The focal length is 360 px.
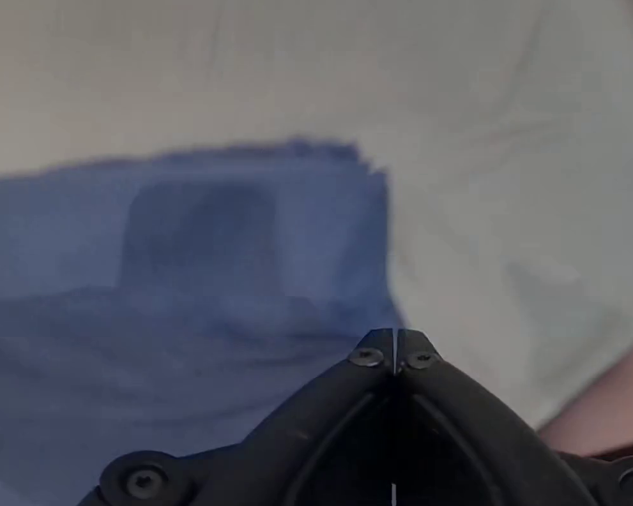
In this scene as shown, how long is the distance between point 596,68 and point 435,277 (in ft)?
1.011

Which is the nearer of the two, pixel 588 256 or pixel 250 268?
pixel 250 268

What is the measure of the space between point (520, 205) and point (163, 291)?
210 mm

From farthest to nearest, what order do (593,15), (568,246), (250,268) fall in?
(593,15) → (568,246) → (250,268)

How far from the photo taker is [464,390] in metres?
0.076

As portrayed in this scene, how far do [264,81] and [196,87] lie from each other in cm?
3.5

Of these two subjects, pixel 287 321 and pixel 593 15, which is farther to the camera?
pixel 593 15

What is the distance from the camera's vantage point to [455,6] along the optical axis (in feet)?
0.705

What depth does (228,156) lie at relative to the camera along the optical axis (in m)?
0.162

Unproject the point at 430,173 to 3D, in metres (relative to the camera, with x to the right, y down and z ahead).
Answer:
(0.063, -0.043, 0.191)

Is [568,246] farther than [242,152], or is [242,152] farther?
[568,246]

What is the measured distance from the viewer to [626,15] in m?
0.317

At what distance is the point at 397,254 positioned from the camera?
0.587 ft

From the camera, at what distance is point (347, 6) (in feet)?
0.623

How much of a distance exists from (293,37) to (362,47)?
42mm

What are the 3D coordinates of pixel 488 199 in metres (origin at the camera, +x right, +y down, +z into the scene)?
(0.103, -0.030, 0.201)

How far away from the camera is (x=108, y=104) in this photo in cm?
15.1

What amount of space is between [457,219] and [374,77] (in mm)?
95

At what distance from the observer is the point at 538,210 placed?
0.212 metres

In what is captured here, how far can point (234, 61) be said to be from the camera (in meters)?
0.169

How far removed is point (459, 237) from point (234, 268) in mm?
121

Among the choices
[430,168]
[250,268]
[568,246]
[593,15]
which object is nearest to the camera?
[250,268]

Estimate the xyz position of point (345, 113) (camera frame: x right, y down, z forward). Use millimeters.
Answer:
(14, -73, 181)
